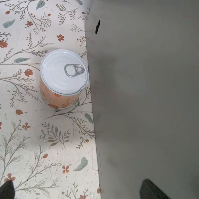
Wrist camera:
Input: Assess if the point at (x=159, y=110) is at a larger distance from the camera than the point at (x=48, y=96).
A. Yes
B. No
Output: B
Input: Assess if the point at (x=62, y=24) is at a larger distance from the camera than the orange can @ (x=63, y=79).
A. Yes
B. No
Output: A
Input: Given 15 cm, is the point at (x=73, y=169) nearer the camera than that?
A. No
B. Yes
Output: A
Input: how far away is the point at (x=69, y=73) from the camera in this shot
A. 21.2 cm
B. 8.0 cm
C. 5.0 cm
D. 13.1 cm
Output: A
